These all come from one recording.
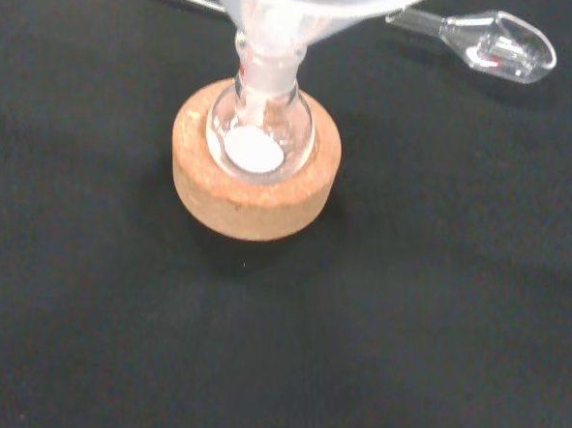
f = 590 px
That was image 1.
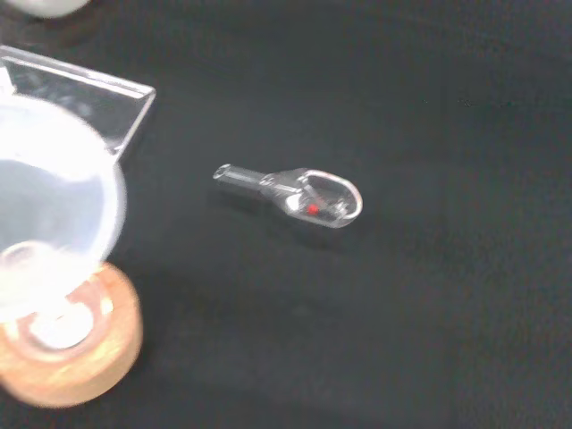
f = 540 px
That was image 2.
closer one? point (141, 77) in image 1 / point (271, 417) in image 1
point (271, 417) in image 1
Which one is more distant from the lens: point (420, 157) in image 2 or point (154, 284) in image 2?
point (420, 157) in image 2
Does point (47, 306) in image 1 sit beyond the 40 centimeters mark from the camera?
no
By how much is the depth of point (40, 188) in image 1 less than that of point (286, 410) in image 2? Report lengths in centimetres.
4.1
